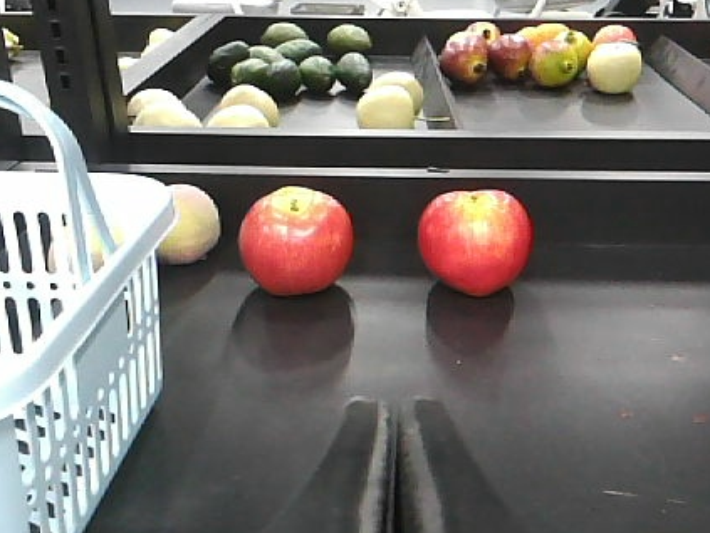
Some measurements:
Point (245, 473) lies at roughly 523 mm from the camera.
Point (501, 46) lies at roughly 1377 mm from the camera.
Point (584, 82) lies at roughly 1402 mm from the camera.
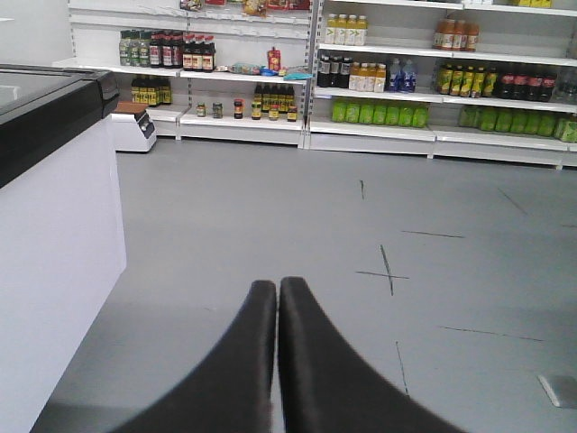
Point (499, 334) lies at roughly 1597 mm from the camera.
Point (134, 105) lies at roughly 3127 mm from the camera.
Point (554, 208) lies at roughly 2560 mm from the camera.
